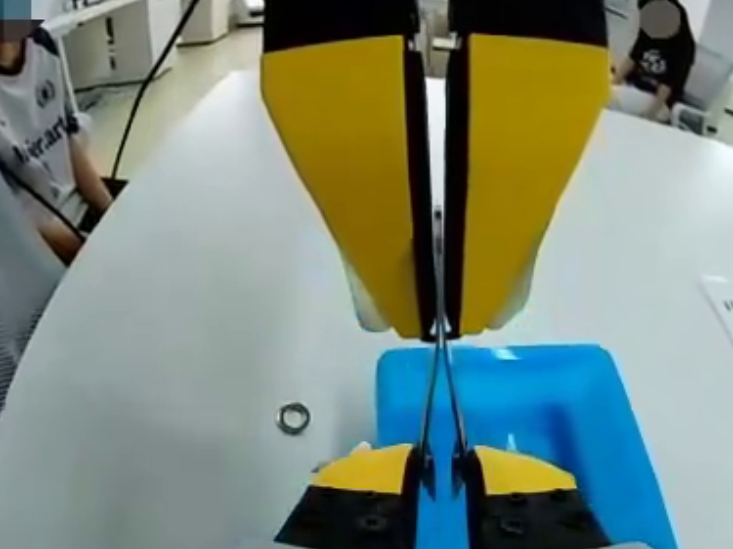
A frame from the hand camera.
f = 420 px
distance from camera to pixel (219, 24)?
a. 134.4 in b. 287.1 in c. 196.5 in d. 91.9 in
a.

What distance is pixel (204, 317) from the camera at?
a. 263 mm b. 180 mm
a.

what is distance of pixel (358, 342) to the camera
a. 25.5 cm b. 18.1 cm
a.

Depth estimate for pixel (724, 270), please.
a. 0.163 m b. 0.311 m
b.

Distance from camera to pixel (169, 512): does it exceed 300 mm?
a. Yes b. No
b.

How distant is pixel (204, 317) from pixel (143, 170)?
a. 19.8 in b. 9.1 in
b.

